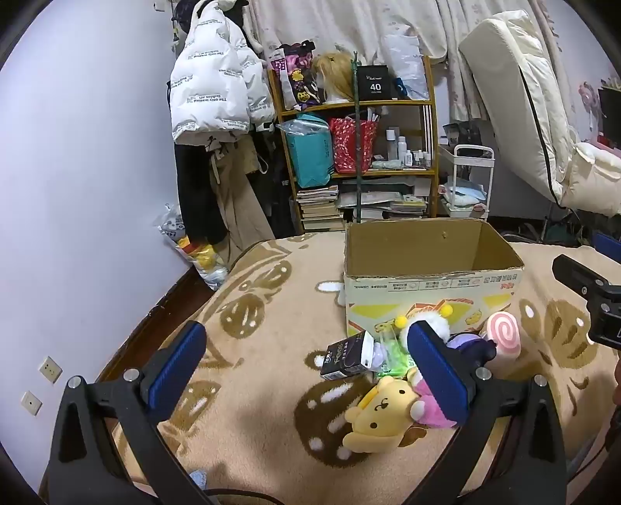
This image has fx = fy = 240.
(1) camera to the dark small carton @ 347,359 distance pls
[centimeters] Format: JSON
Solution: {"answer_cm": 24.8}
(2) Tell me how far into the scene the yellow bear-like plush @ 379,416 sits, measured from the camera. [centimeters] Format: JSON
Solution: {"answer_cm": 18.9}
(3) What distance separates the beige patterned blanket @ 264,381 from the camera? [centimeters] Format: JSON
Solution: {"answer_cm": 28.4}
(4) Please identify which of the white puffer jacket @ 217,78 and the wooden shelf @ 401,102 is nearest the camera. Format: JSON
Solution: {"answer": "white puffer jacket"}
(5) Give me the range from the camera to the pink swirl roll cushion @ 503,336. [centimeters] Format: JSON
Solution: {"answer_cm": 20.9}
